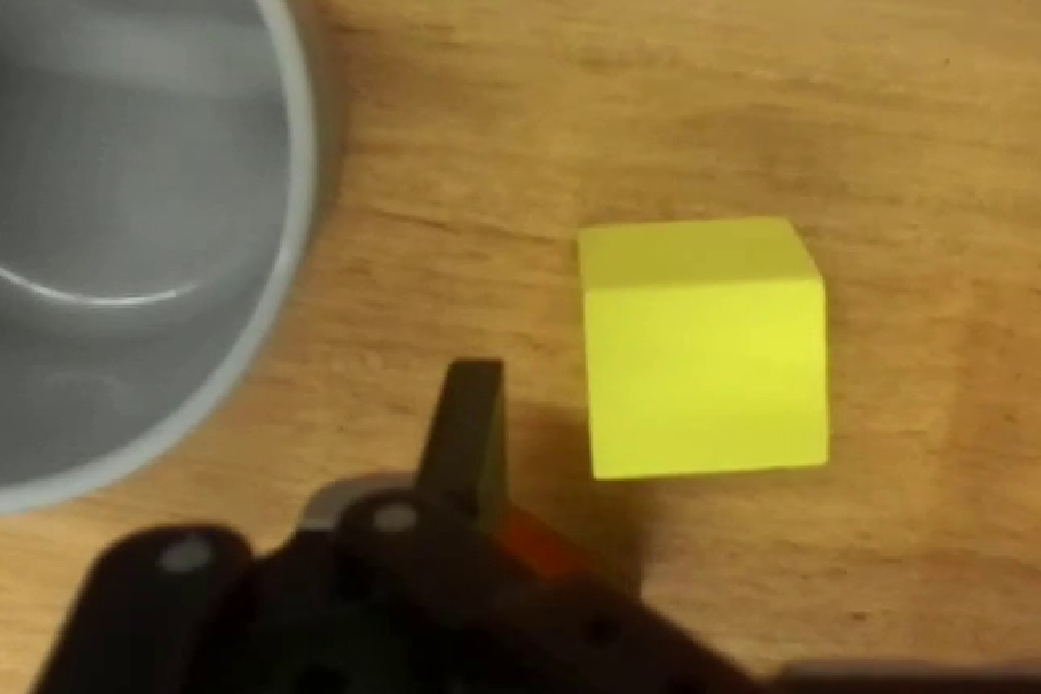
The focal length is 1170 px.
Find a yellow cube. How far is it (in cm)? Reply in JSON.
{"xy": [700, 289], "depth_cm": 16.0}
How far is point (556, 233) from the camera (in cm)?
18.9
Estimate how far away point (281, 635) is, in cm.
11.0
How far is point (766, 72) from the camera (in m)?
0.19
